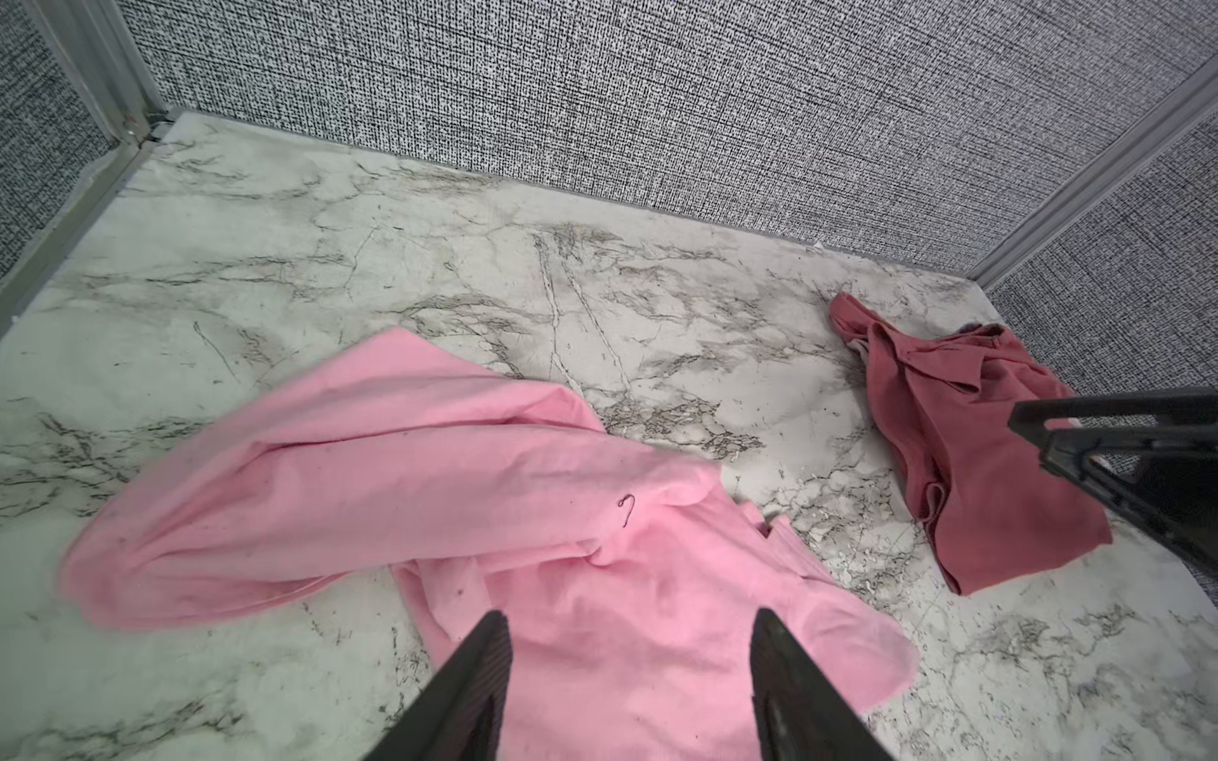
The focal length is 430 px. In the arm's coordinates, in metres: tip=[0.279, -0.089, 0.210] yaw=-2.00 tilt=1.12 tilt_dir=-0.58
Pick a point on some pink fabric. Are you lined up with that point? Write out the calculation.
Pink fabric: at (429, 466)
Where the gripper would land if lowered straight down: (524, 688)
Gap right in the picture ≈ -0.073 m
Gap up in the picture ≈ 0.105 m
Picture right, in the arm's axes = (cos(yaw), sin(yaw)) = (cos(-2.00), sin(-2.00)) = (-0.416, -0.909)
Picture up, in the arm's axes = (-sin(yaw), cos(yaw)) = (0.909, -0.416)
Move = gap right * picture right + gap up * picture up = -0.073 * (-0.416, -0.909) + 0.105 * (0.909, -0.416) = (0.126, 0.023) m
Goal = tip + move = (0.279, -0.089) + (0.126, 0.023) = (0.405, -0.066) m
Distance to move = sqrt(0.126^2 + 0.023^2) = 0.128 m
Lined up (within 0.02 m)? 0.128 >= 0.02, so no
